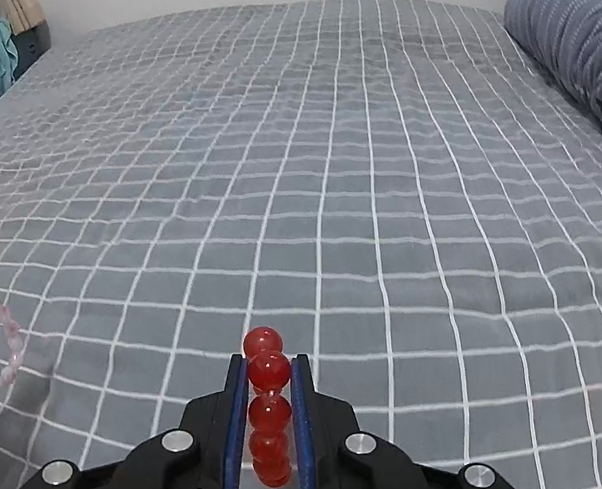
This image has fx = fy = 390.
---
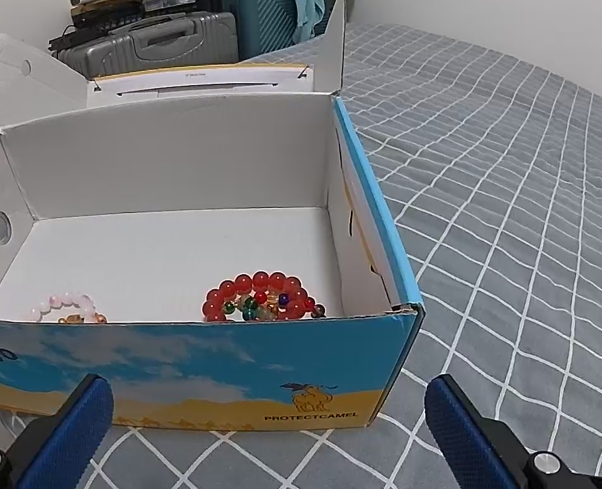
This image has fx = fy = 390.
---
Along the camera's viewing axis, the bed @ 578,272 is 0.34 m out.
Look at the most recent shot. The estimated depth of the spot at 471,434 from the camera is 0.08 m.
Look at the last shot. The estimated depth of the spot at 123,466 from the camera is 0.19 m.
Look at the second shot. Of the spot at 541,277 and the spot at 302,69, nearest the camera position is the spot at 541,277.
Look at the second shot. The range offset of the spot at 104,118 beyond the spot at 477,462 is 0.23 m.
